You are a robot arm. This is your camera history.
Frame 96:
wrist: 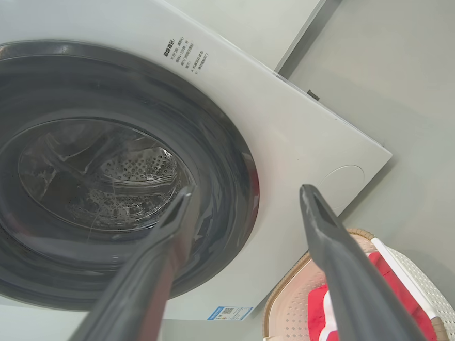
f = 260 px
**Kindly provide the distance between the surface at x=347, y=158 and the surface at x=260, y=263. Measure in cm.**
30.6

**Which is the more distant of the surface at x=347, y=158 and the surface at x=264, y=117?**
surface at x=347, y=158

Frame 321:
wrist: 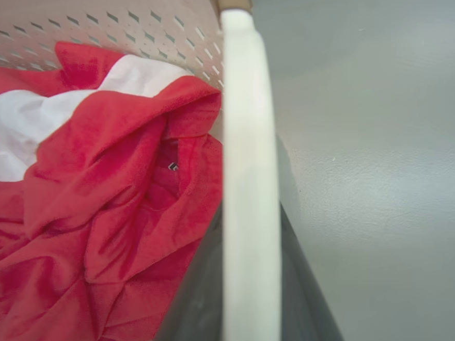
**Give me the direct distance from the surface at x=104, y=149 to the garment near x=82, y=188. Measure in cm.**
2.4

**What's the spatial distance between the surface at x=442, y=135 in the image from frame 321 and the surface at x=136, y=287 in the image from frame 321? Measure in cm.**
25.0

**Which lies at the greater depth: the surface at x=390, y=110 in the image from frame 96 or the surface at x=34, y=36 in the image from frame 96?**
surface at x=390, y=110 in the image from frame 96

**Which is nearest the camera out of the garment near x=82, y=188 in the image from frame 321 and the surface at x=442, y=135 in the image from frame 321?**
garment near x=82, y=188 in the image from frame 321

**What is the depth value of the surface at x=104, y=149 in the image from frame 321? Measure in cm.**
15.0

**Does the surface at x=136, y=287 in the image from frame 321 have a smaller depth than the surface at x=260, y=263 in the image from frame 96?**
Yep.

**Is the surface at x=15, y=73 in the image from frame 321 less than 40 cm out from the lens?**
Yep.

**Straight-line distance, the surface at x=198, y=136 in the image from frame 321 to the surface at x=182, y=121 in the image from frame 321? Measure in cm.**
1.3

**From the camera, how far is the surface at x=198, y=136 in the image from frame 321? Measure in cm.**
17.4

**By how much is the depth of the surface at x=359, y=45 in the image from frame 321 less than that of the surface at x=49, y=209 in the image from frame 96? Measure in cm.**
25.3

